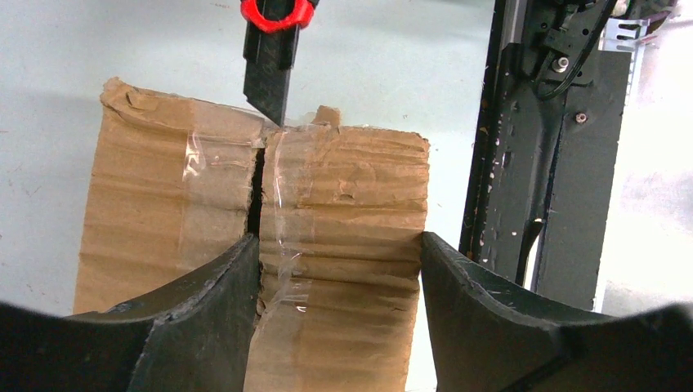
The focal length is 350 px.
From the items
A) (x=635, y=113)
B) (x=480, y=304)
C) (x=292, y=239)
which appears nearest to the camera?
(x=480, y=304)

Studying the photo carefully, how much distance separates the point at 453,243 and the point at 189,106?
0.28m

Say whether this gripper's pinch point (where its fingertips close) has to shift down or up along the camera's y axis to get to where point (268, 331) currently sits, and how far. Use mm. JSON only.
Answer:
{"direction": "down", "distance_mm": 37}

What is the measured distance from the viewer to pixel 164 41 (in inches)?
13.63

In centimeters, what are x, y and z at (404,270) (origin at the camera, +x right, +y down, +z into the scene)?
(2.3, 3.0, 14.3)

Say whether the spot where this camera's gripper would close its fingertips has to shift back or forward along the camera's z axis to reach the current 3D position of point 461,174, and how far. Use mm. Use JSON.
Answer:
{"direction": "forward", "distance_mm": 198}

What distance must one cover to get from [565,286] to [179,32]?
1.498ft

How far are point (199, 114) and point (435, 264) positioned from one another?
11.0 cm

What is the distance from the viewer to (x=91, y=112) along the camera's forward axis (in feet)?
1.14

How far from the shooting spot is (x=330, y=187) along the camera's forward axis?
0.14 m

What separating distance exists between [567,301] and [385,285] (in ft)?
0.95

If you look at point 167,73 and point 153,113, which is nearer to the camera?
point 153,113

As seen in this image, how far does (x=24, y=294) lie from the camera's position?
35.0 cm

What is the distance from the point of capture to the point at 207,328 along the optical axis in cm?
8.3

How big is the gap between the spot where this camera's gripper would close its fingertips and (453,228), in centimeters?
22.6

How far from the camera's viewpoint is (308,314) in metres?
0.14

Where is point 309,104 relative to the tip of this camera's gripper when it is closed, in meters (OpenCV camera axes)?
(-0.037, -0.108, 0.197)

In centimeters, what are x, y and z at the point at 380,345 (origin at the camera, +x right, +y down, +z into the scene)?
(1.3, 6.2, 14.5)

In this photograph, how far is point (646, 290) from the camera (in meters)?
0.35

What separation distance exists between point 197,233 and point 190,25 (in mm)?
292

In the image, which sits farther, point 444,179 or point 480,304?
point 444,179

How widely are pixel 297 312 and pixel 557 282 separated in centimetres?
30.3

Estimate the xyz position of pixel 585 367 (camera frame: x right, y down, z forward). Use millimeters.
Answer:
(34, 25, 50)

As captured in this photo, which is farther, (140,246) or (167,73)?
(167,73)

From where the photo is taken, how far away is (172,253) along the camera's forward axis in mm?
141

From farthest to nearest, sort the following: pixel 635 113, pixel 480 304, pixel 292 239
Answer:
pixel 635 113 > pixel 292 239 > pixel 480 304

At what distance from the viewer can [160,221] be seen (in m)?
0.14
